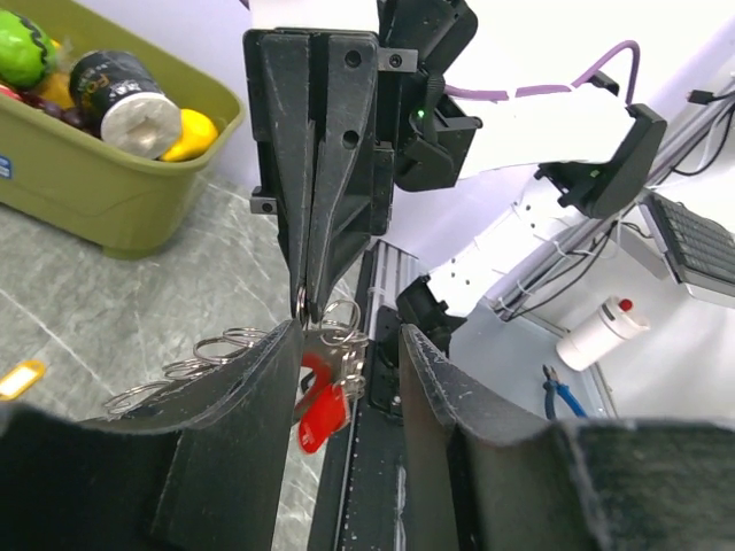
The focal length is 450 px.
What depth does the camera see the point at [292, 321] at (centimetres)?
~14.4 centimetres
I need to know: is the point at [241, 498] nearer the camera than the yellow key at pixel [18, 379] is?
yes
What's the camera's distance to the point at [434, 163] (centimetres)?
~33.0 centimetres
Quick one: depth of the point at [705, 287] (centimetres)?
~60.8 centimetres
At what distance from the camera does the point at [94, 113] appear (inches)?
~21.2 inches
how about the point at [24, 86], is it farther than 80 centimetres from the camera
no
